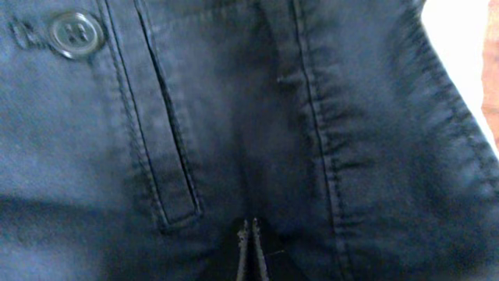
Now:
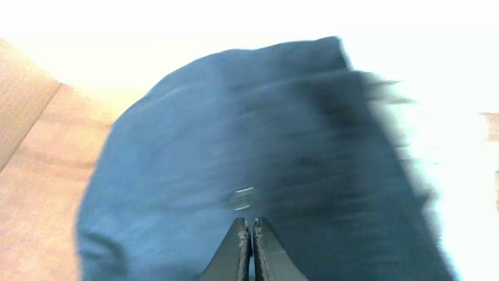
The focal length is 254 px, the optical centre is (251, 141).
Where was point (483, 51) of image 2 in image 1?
out of view
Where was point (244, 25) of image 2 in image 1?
out of view
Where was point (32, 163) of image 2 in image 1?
out of view
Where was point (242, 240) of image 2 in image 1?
on the gripper
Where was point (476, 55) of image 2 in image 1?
out of view
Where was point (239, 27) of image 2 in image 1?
out of view
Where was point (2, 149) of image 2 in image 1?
out of view
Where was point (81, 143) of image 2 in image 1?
out of view
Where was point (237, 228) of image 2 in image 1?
on the gripper
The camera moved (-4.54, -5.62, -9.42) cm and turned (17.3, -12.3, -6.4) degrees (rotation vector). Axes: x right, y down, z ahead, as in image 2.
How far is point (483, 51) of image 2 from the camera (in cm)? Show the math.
In image 1: out of view, so can't triangulate
Depth ~ 19.4 cm
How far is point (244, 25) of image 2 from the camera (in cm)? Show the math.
In image 1: out of view, so can't triangulate
Depth ~ 23.7 cm
